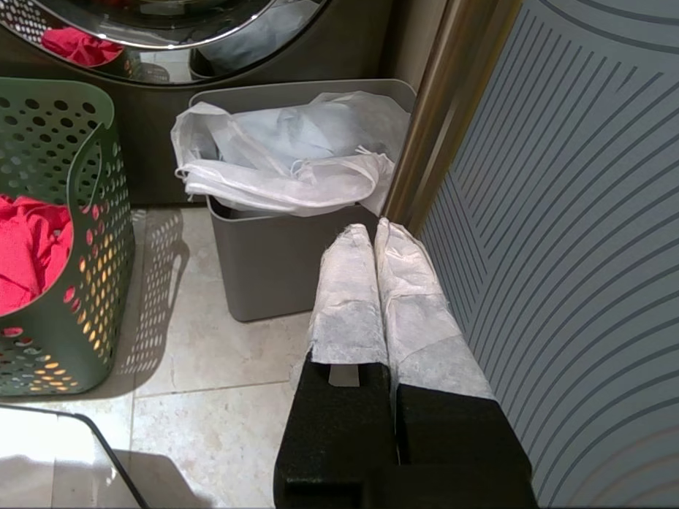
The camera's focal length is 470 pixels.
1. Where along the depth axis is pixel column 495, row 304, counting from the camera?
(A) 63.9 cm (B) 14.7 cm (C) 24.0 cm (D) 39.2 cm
D
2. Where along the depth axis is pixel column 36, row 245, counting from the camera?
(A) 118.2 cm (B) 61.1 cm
B
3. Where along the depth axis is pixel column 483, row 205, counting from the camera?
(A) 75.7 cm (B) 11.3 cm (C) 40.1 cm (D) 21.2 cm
C
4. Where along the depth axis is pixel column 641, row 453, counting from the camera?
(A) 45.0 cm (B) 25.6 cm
B
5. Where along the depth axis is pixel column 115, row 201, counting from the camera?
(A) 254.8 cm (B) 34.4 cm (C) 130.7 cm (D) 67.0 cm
D
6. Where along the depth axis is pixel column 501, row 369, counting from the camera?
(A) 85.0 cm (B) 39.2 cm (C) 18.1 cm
B
